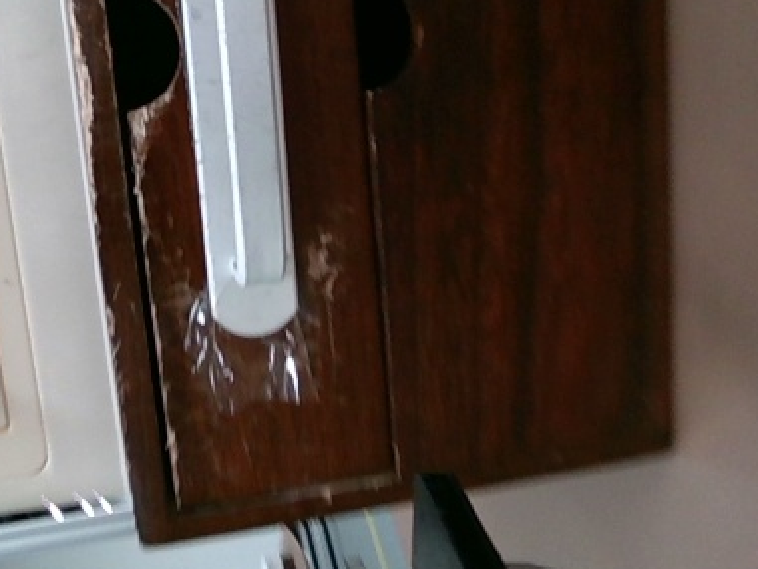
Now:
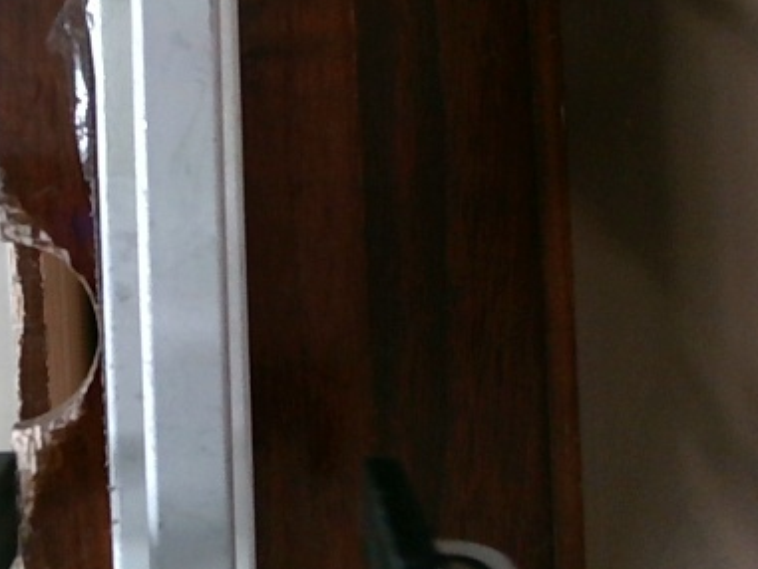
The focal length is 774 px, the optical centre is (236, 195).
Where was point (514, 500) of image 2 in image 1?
[606, 272]
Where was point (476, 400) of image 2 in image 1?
[569, 171]
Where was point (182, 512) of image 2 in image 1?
moved
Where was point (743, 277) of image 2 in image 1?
out of view
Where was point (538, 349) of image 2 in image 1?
[631, 114]
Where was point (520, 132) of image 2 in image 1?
out of view
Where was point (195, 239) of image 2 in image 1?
moved
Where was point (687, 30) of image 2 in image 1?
out of view
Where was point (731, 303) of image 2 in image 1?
out of view
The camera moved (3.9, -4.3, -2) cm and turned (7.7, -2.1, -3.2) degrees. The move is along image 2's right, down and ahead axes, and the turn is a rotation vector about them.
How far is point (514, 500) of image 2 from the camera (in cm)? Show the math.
Match in image 1: (606, 272)
Lens distortion: small
Without the rotation = (606, 272) rotated by (-7.7, 2.1, 3.2) degrees = (643, 404)
Shift in x = 643 - 514 = 129 px
Pixels from centre = 643 - 236 = 407 px
Depth = (focal length * move right - pixels from centre * move ahead) / shift = (774 * 3.9 - 407 * (-2)) / 129 = (3018.6 - (-814)) / 129 = 3832.6 / 129 = 29.7 cm
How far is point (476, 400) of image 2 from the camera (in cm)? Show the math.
Match in image 1: (569, 171)
Lens distortion: small
Without the rotation = (569, 171) rotated by (-7.7, 2.1, 3.2) degrees = (603, 296)
Shift in x = 603 - 476 = 127 px
Pixels from centre = 603 - 236 = 367 px
Depth = (focal length * move right - pixels from centre * move ahead) / shift = (774 * 3.9 - 367 * (-2)) / 127 = (3018.6 - (-734)) / 127 = 3752.6 / 127 = 29.5 cm
